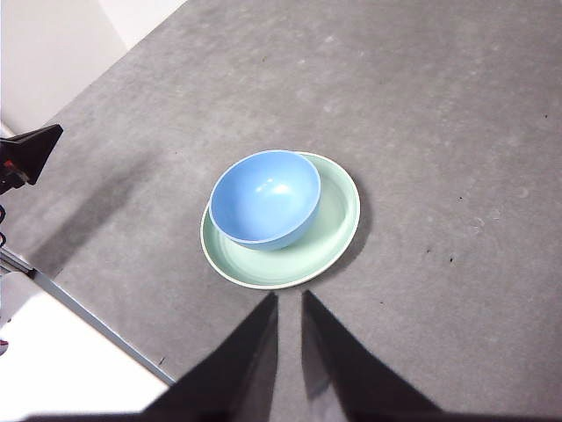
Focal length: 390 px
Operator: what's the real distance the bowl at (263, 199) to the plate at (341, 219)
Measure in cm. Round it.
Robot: 10
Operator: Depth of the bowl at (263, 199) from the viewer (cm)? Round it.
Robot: 51
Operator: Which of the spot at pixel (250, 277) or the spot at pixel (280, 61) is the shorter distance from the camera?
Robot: spot at pixel (250, 277)
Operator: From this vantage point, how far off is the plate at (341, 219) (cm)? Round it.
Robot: 48
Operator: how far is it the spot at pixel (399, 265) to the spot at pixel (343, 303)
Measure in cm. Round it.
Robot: 7
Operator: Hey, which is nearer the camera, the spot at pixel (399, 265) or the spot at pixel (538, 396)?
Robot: spot at pixel (538, 396)
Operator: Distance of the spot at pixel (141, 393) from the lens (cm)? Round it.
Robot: 41
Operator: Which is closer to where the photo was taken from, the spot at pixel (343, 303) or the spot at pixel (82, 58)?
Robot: spot at pixel (343, 303)
